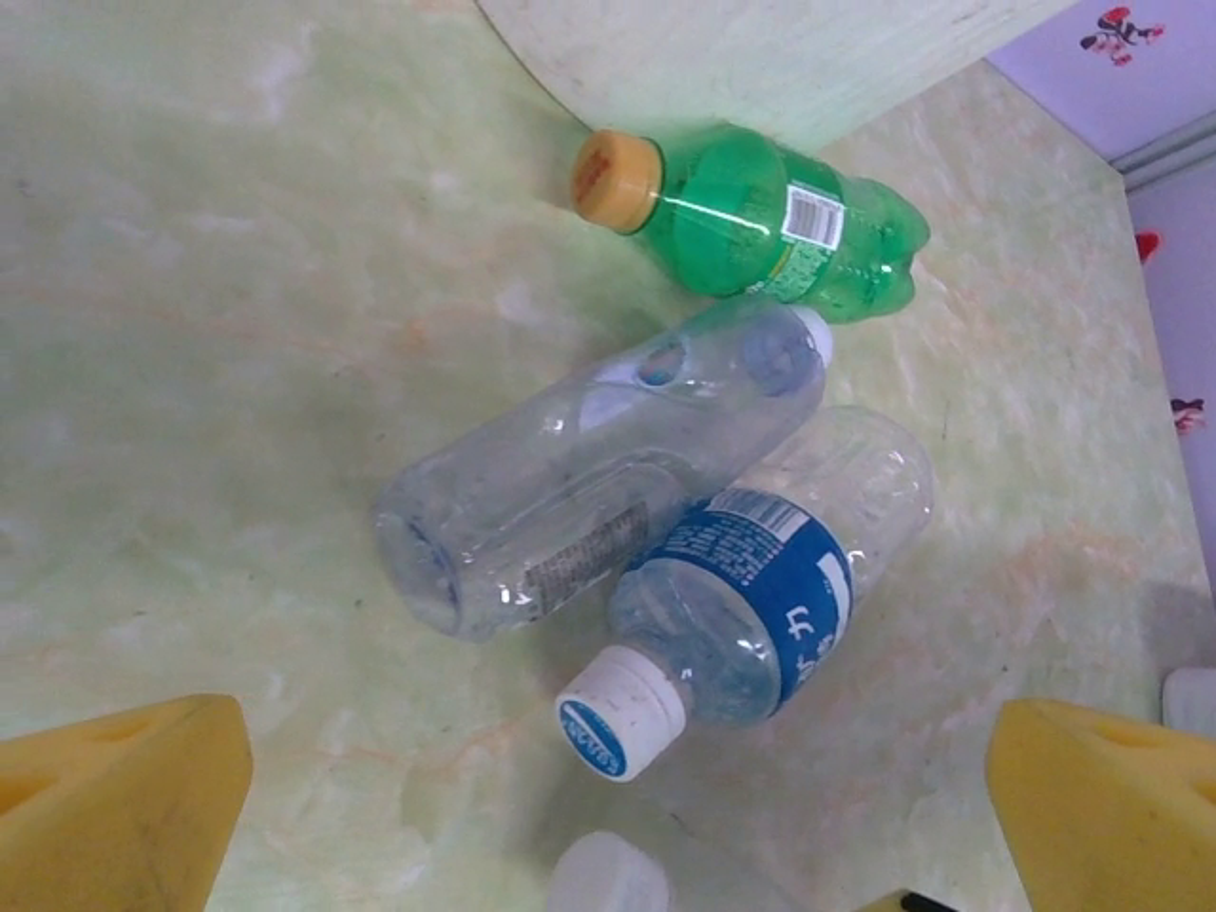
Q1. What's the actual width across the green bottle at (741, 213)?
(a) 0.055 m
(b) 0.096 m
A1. (a)

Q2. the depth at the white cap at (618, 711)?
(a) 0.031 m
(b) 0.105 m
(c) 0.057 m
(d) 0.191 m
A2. (d)

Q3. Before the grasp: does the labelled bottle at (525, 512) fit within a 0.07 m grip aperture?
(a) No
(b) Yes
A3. (b)

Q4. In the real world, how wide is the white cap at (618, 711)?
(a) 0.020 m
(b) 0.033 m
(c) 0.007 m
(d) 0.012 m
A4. (b)

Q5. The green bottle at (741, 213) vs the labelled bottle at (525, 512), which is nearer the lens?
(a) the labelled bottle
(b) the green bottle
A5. (a)

